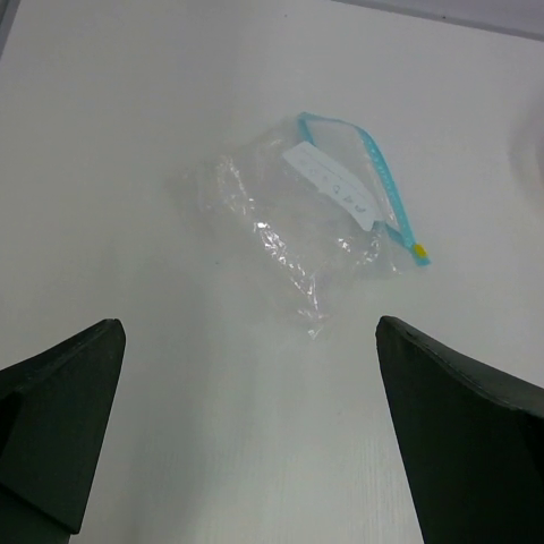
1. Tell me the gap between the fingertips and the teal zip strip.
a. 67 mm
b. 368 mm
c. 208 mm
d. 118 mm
b
